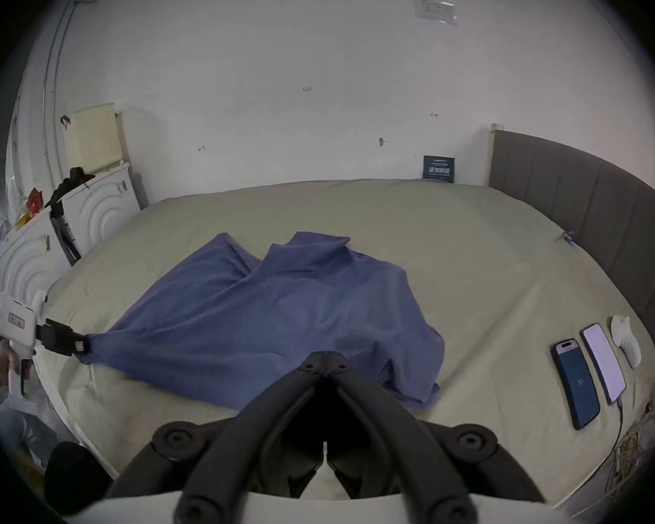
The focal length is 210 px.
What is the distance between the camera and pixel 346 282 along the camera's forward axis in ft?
1.031

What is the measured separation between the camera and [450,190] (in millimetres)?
751

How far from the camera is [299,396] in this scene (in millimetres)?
70

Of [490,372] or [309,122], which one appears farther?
[309,122]

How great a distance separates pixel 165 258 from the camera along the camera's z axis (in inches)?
18.20

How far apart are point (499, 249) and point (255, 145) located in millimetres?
1103

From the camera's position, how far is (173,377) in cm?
19.3

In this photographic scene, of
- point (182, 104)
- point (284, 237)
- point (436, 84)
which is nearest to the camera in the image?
point (284, 237)

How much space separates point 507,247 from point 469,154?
78.3 cm

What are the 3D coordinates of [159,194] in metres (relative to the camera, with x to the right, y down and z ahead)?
(-1.162, -0.461, 1.128)

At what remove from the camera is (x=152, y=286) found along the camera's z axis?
1.114 ft

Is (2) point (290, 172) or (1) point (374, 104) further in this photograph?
(2) point (290, 172)

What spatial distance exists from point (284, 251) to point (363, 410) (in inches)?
12.22

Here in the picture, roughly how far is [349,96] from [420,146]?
0.416 metres

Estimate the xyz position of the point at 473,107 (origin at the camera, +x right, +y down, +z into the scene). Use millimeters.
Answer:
(734, -777, 711)

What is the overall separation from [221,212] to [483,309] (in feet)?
2.698

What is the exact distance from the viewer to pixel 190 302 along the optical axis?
0.936 feet

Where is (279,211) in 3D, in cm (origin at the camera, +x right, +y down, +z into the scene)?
(-15.2, -15.9, 65.2)

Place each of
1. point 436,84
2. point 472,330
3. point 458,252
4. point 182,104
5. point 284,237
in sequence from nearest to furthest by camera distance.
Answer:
point 472,330 < point 458,252 < point 284,237 < point 436,84 < point 182,104

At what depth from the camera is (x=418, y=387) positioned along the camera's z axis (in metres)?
0.172

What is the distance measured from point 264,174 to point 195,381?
1.049 meters

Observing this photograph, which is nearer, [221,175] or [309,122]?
[309,122]

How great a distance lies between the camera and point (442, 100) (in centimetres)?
73.2
